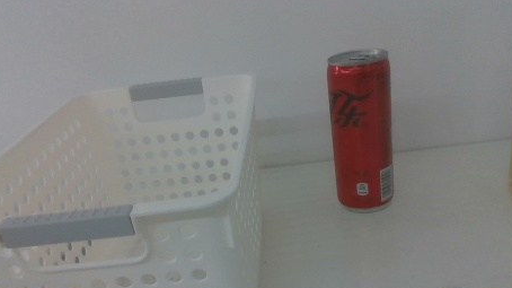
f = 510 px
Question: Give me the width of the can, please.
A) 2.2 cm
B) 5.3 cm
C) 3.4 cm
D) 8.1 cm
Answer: B) 5.3 cm

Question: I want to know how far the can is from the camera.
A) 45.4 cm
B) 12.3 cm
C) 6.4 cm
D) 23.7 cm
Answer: A) 45.4 cm

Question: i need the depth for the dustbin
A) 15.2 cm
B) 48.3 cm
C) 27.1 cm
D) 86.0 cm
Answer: C) 27.1 cm

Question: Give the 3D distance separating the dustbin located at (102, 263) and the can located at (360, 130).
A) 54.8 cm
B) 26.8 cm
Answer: B) 26.8 cm

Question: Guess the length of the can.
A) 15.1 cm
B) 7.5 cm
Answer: A) 15.1 cm

